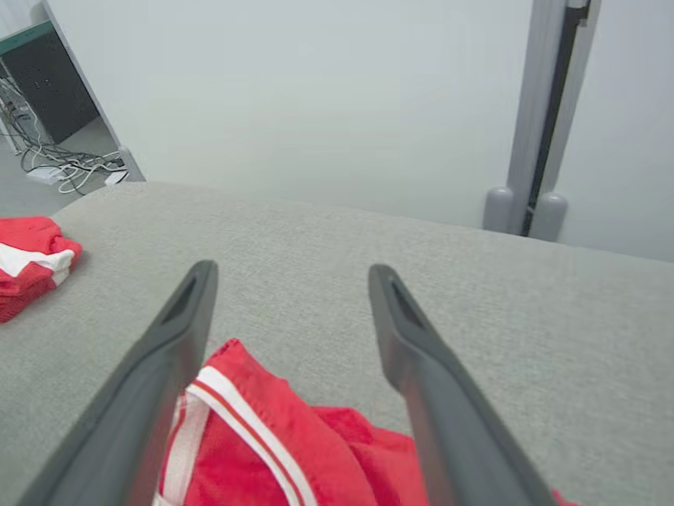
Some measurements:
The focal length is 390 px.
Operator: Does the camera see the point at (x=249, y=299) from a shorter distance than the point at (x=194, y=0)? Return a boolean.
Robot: true
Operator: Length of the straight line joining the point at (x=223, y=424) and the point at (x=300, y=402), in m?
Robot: ~0.044 m
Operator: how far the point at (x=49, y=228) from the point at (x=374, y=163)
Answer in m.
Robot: The distance is about 0.501 m.
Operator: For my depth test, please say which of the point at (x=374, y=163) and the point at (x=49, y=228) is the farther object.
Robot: The point at (x=374, y=163) is more distant.
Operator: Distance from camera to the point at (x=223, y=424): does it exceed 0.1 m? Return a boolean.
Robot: true
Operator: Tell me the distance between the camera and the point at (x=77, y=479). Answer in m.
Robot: Maybe 0.050 m.
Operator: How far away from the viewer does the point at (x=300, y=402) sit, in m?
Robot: Around 0.204 m.
